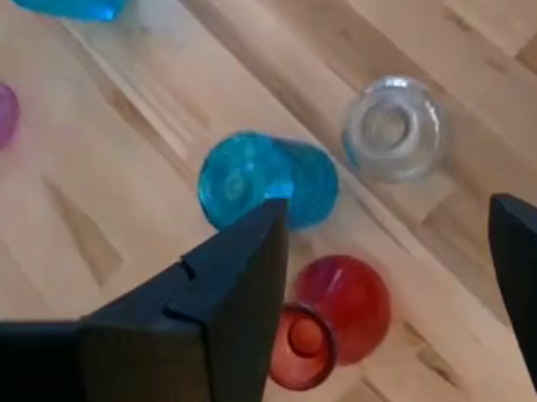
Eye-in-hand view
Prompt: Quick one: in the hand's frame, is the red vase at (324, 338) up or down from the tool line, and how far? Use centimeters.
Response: 12.9 cm down

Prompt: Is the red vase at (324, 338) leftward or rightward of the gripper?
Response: left

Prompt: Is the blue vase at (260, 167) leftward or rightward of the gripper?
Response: left

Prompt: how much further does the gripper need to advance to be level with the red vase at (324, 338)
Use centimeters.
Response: 10.1 cm

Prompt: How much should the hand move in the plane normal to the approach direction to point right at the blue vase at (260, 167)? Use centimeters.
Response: 5.7 cm to the left, 6.1 cm down

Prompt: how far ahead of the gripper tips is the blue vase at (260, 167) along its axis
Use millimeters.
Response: 157 mm

